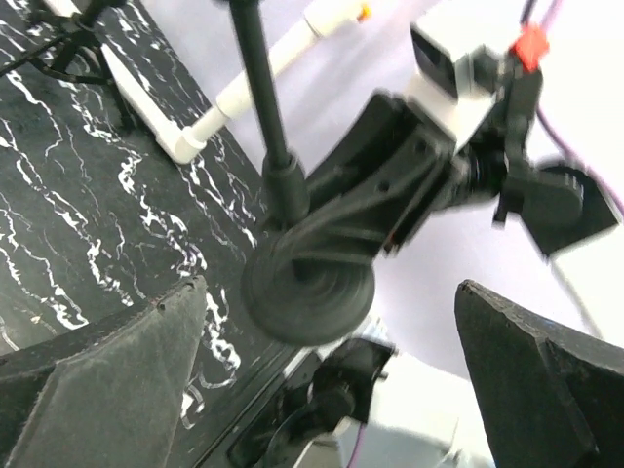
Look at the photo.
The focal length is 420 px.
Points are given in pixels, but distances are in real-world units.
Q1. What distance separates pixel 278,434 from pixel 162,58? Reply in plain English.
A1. Close to 579 mm.

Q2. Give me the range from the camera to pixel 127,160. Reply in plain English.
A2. I'd say 526 mm.

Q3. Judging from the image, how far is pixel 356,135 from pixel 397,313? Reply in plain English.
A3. My estimate is 517 mm.

